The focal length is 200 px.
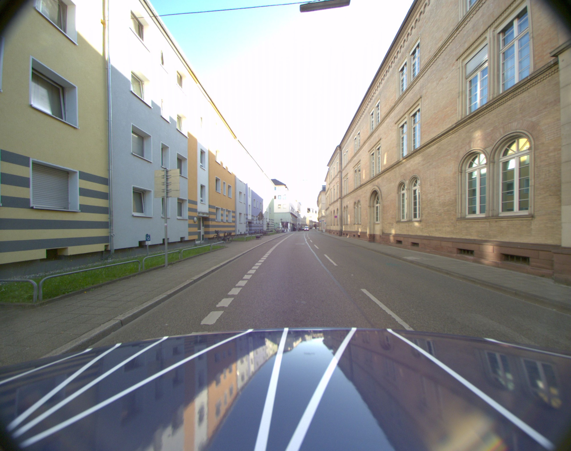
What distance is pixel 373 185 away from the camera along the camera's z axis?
1831 cm

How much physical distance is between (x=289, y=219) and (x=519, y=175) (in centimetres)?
5991

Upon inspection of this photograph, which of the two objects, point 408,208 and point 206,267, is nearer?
point 206,267

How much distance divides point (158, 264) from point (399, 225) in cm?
1413

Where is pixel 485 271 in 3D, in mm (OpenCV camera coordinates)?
(6986, 1525, 7049)

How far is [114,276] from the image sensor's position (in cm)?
586

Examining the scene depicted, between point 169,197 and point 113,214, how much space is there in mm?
3034

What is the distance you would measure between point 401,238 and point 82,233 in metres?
16.0

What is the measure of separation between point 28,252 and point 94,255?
1.92m

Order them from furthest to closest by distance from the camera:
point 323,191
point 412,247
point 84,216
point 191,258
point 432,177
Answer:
point 323,191
point 412,247
point 432,177
point 191,258
point 84,216

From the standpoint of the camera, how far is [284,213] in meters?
66.3

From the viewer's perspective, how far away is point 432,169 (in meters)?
10.4

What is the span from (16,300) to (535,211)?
1309 centimetres

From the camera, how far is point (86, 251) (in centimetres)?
696

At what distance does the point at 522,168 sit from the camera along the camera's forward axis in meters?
6.56

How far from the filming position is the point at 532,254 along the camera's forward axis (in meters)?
5.89

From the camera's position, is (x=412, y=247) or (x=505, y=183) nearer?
(x=505, y=183)

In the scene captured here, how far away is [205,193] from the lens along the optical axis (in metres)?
16.4

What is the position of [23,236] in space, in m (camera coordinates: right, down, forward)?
(-6.96, 0.22, 5.30)

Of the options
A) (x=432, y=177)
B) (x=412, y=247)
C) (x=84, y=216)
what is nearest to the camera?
(x=84, y=216)

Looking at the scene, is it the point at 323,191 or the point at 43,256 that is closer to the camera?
the point at 43,256

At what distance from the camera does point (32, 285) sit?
5.13 metres

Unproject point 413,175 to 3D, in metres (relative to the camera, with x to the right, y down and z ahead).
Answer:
(7.62, -3.12, 12.04)
